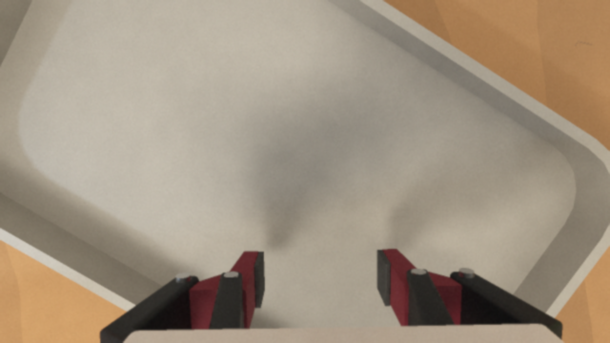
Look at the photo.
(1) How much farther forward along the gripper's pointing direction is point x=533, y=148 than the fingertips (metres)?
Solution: Point x=533, y=148 is 0.015 m ahead.
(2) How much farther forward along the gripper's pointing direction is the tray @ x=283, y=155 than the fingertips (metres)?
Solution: The tray @ x=283, y=155 is 0.017 m ahead.
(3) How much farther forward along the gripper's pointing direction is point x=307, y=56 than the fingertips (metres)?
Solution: Point x=307, y=56 is 0.017 m ahead.
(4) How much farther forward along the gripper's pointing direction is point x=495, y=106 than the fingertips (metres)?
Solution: Point x=495, y=106 is 0.013 m ahead.
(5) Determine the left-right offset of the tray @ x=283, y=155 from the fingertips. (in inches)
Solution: 0.6 in to the left.
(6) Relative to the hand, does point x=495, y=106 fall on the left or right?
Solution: I'm going with right.
